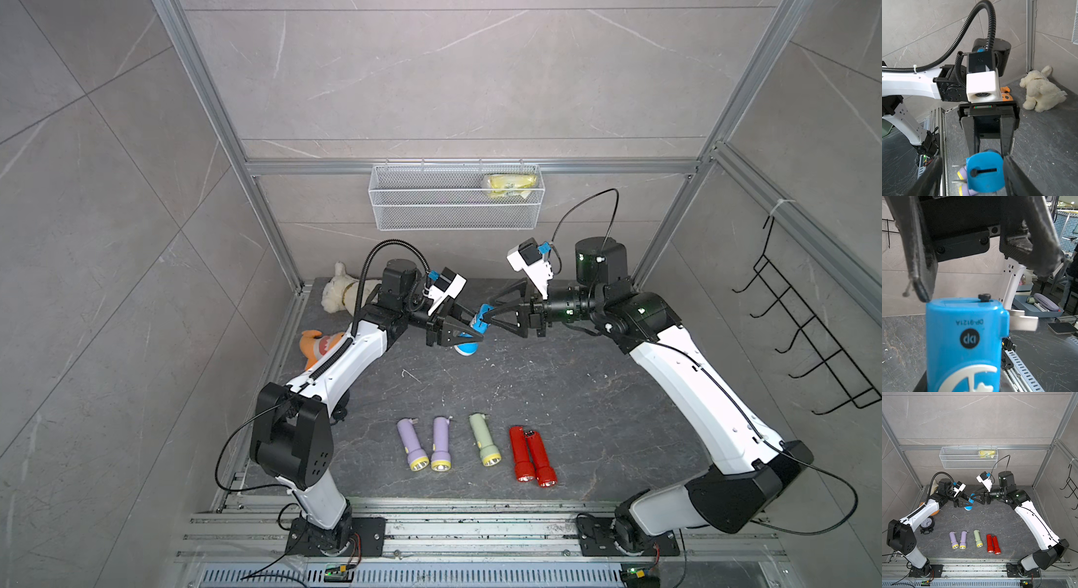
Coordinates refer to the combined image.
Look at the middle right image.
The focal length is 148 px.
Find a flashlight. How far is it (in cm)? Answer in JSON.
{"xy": [962, 351], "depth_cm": 6.1}
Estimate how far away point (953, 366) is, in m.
0.06
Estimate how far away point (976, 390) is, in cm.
6.4
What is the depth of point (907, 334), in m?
0.59
